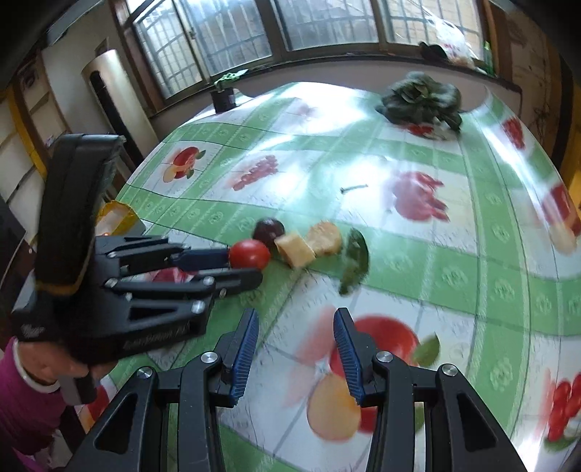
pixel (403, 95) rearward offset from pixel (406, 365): 22 cm
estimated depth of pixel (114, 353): 7 cm
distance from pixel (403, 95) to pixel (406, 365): 43 cm
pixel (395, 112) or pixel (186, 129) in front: pixel (395, 112)
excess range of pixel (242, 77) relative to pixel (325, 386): 93 cm
